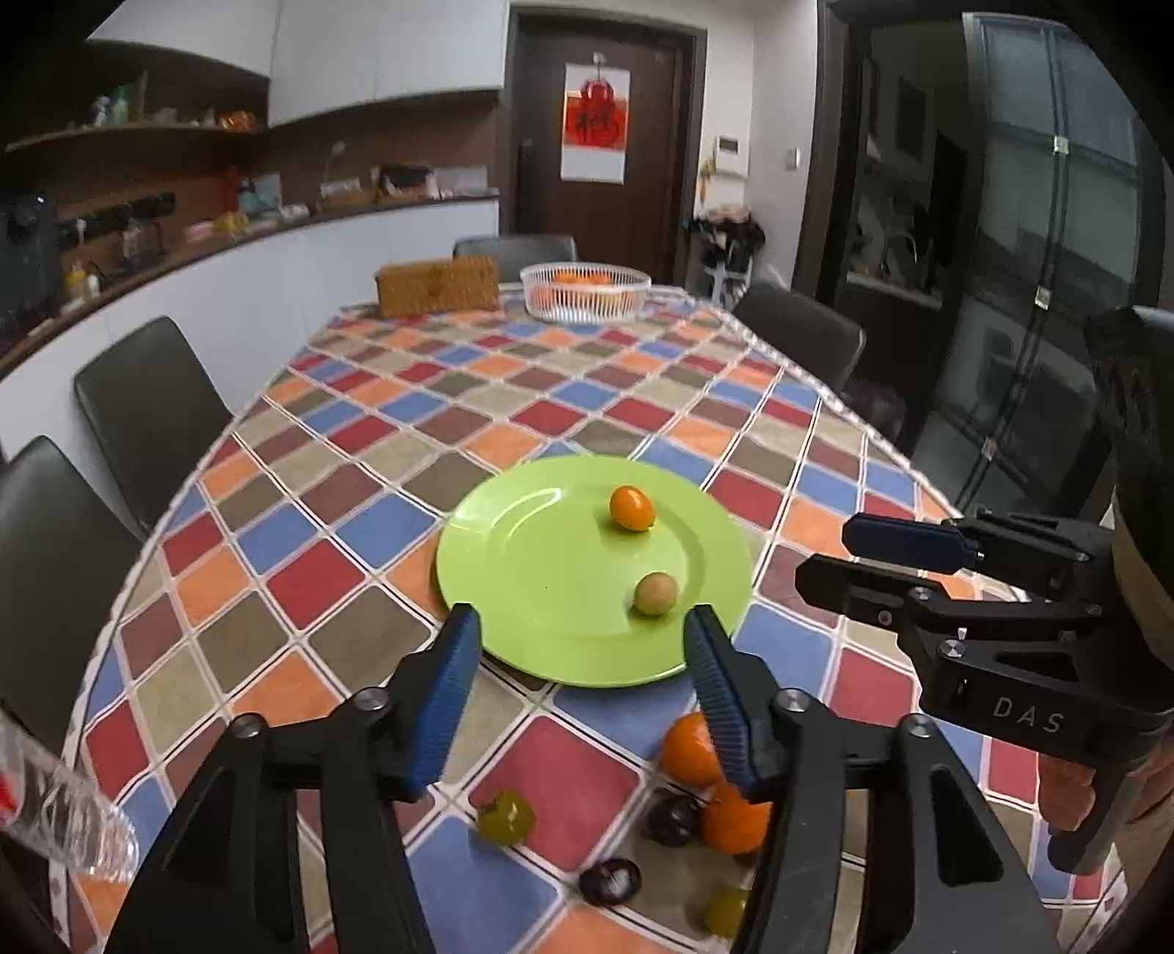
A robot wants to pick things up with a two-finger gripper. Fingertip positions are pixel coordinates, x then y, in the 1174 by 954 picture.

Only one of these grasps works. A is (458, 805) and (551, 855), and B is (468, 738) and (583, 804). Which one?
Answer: A

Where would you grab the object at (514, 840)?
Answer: [[462, 843], [551, 803]]

